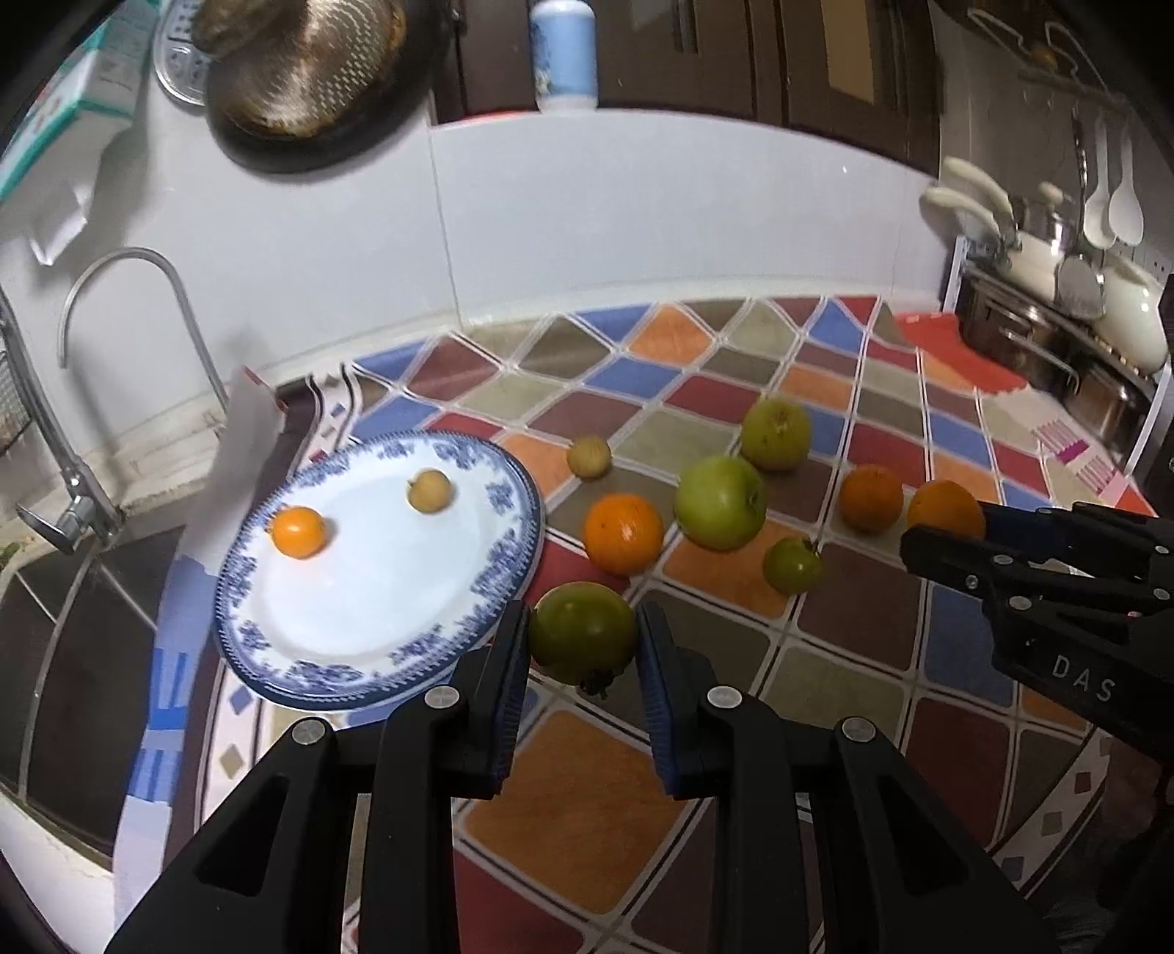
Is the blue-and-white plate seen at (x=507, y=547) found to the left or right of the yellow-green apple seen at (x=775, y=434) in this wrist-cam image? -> Left
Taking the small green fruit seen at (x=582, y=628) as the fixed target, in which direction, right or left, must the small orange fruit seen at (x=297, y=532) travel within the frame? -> Right
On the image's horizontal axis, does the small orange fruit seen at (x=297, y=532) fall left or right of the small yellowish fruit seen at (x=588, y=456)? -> Left
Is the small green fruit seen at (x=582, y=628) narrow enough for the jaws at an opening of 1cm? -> No
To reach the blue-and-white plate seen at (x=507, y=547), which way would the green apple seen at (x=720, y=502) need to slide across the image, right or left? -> Left
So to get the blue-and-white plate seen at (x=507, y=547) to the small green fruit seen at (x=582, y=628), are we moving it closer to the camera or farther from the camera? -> Closer
